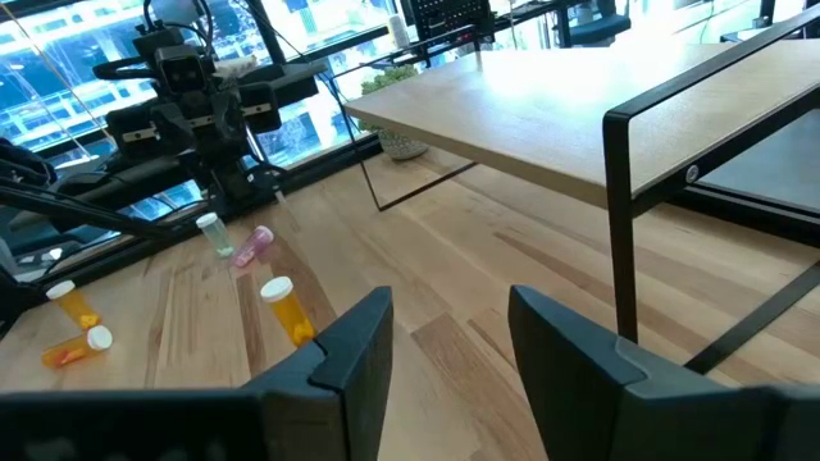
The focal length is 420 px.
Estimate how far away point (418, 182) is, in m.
0.603
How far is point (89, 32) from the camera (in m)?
3.061
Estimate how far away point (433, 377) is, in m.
0.298
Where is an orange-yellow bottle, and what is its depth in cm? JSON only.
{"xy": [95, 339], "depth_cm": 44.8}
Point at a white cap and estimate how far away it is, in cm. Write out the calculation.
Position in the image: (277, 288)
Edges: (262, 296), (292, 282)
Apparent span = √((292 − 262)² + (296 − 282)²) = 33 px
Physical span ≈ 2.7 cm
Distance from the camera = focal length × physical span / apparent span = 420 × 2.7 / 33 = 34.4 cm
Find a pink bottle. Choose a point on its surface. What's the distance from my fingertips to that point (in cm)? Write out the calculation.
Where the fingertips would meet: pixel (458, 301), depth ≈ 10.9 cm
Pink bottle: pixel (260, 238), depth ≈ 56.2 cm
Ahead = object depth − fingertip depth = 56.2 − 10.9 = 45.3 cm
Right of the fingertips ≈ -22.4 cm
Down from the fingertips ≈ -0.8 cm
Total distance = √(ahead² + right² + down²) = √(45.3² + (-22.4)² + (-0.8)²) = 50.5 cm
